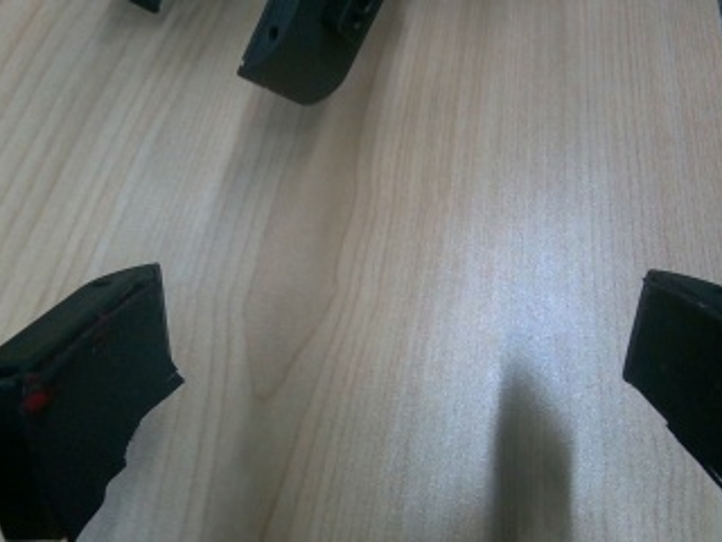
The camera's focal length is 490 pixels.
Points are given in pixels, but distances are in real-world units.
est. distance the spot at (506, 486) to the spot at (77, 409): 90 millimetres.
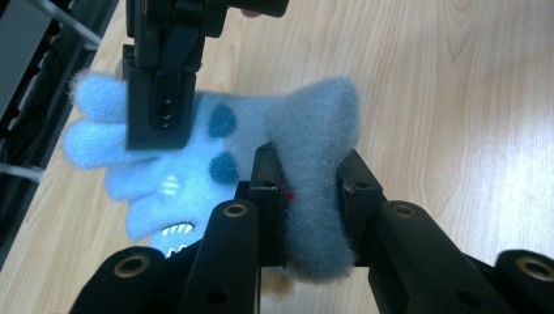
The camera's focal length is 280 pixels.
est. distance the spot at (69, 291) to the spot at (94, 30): 1711 millimetres.
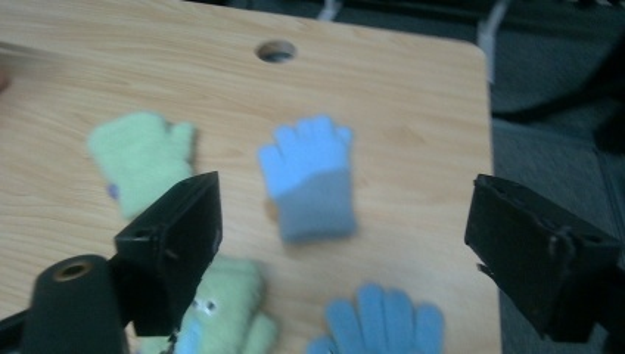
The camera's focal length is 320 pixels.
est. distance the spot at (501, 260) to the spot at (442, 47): 384 millimetres.
